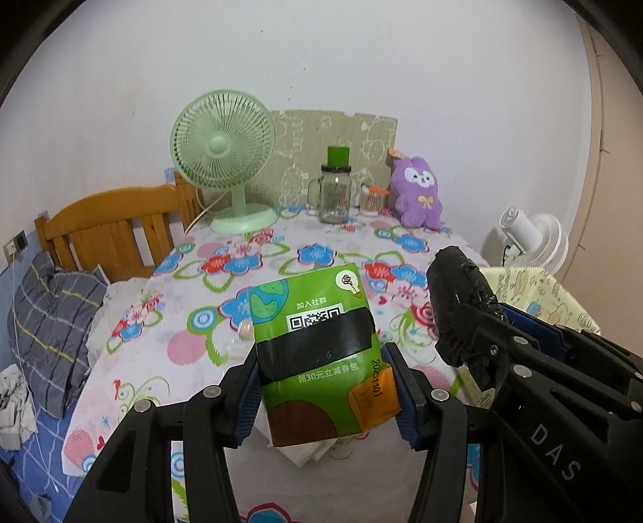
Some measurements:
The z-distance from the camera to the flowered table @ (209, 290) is 37 cm.
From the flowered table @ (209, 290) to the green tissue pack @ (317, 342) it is 33 cm.
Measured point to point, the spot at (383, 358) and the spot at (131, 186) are 87 cm apart.
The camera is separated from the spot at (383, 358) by 10 cm.
